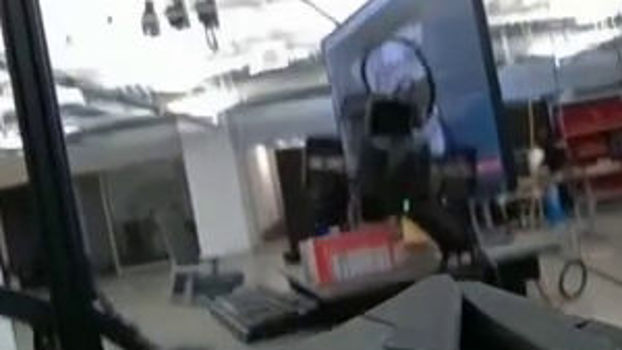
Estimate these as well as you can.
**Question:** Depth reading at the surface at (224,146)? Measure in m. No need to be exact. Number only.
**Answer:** 5.2

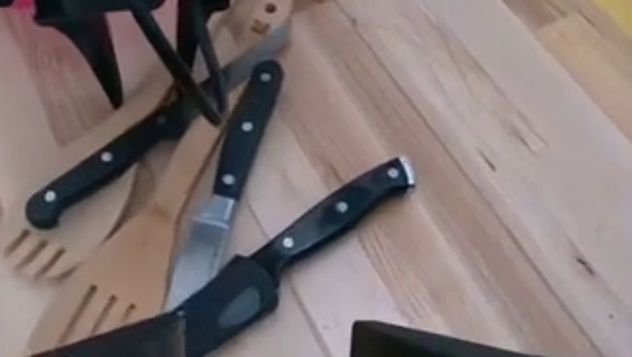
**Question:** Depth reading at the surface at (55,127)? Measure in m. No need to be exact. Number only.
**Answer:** 0.4

